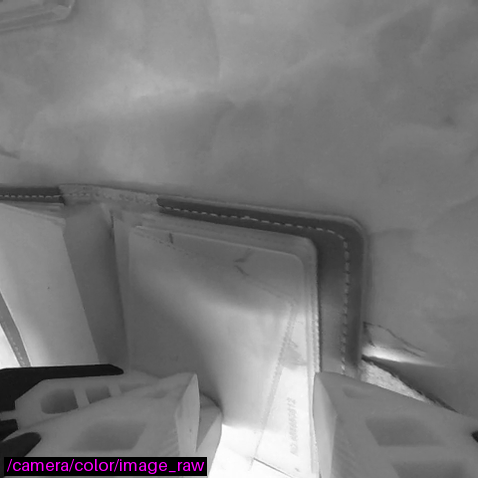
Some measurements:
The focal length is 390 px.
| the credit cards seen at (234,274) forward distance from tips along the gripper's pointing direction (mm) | 20 |
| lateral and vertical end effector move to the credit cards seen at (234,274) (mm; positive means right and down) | -6, -20 |
